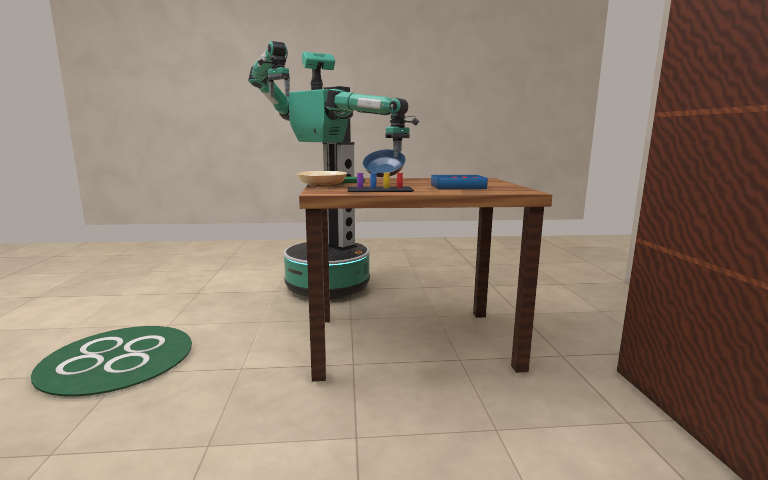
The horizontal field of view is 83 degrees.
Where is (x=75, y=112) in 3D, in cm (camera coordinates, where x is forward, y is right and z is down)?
(470.1, -334.3, -138.2)

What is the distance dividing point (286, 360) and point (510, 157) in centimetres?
409.8

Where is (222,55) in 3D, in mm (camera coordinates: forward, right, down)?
(4701, -1750, -2000)

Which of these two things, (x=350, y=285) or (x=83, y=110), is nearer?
(x=350, y=285)

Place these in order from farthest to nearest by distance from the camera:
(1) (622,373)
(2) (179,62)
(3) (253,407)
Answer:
(2) (179,62), (1) (622,373), (3) (253,407)

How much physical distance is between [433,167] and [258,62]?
335.3cm

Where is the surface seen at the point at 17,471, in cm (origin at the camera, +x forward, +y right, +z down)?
(135.1, -114.1, 72.1)

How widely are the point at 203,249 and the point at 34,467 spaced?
8.933ft

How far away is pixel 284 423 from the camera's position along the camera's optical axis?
1.58m

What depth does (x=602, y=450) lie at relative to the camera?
4.785ft

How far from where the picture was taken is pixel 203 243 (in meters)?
4.18

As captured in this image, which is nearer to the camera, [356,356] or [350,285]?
[356,356]

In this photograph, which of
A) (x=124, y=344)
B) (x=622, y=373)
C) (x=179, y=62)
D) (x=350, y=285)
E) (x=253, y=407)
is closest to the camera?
(x=253, y=407)

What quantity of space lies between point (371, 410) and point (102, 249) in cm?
343.1

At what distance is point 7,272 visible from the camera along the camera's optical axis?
327.0 centimetres

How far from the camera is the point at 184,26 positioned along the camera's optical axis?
4.60 m

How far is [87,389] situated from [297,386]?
2.763ft

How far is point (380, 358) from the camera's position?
6.723 ft

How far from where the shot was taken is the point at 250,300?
2753 millimetres

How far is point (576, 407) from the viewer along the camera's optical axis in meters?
1.69

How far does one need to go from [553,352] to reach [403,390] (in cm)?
81.7

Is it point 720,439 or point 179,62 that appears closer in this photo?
point 720,439

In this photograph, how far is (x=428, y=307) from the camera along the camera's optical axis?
266.1 centimetres
